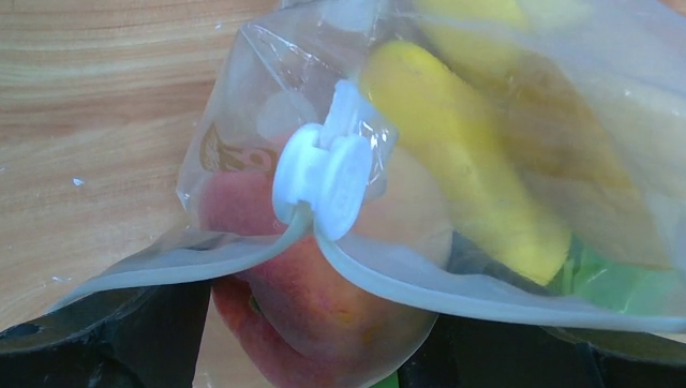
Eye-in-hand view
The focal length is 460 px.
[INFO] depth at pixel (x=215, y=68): 0.20 meters.
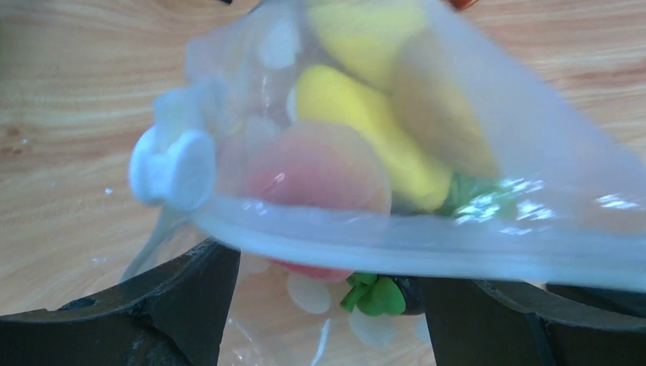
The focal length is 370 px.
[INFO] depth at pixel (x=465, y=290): 0.10 meters.
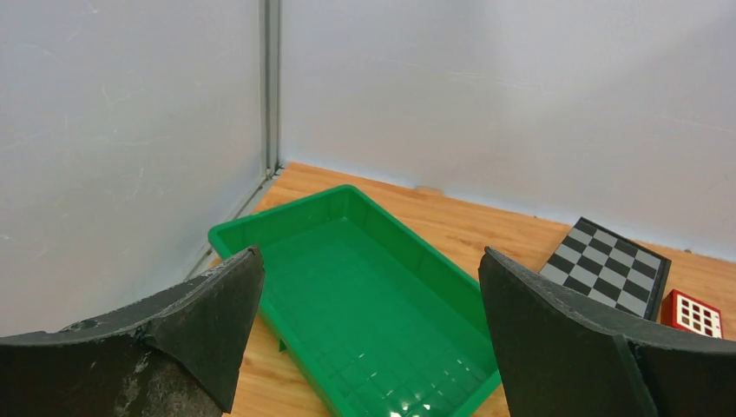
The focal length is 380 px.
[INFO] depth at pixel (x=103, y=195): 0.38 meters.
